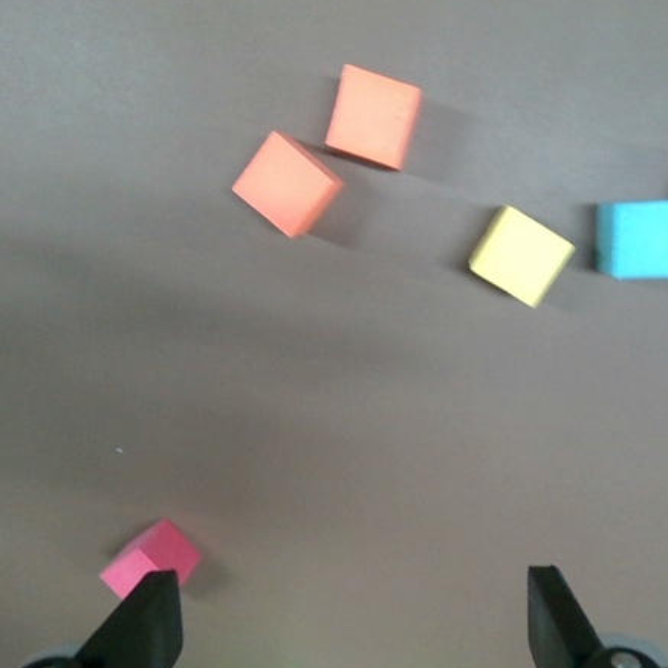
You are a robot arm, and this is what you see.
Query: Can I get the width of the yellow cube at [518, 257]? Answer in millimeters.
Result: The yellow cube at [518, 257]: about 66 millimeters.
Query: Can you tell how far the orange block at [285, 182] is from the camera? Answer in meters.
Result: Somewhere near 0.483 meters.
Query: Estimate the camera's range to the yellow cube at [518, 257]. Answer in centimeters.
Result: It's 48.0 centimeters away.
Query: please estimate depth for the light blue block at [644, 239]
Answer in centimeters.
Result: 47.1 centimeters from the camera.
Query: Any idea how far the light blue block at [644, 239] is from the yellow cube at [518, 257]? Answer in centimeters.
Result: About 10.0 centimeters apart.
